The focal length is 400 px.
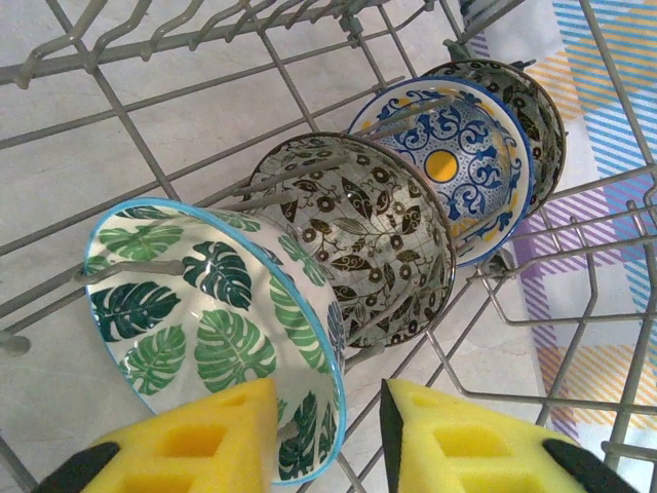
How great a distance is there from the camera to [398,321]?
0.220 metres

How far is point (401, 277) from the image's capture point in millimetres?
234

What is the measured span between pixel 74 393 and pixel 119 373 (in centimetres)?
2.1

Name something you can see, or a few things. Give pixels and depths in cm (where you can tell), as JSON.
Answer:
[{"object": "brown flower bowl", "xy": [359, 236], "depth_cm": 24.9}, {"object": "wires", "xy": [154, 46]}, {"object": "green leaf bowl", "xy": [195, 297], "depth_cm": 19.9}, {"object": "dark bowl", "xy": [539, 103], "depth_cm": 22.8}]

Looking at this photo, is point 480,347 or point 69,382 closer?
point 69,382

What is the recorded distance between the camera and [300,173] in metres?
0.219

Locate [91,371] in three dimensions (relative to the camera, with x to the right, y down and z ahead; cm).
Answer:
(-11.3, 6.0, 19.5)

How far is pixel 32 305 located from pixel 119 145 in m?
0.095

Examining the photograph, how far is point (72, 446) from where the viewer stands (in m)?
0.184

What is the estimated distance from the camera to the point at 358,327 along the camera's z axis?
235 millimetres

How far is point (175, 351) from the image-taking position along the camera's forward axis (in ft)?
0.636

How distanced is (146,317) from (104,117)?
0.359 feet

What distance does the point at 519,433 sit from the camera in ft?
0.213

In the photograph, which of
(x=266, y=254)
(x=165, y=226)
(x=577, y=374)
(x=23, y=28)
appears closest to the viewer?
(x=266, y=254)

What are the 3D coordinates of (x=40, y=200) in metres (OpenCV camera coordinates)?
(-0.140, -0.023, 0.197)

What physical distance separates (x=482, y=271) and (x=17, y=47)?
358mm

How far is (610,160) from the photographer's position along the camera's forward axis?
1.456ft

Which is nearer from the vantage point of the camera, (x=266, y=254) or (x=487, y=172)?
(x=266, y=254)
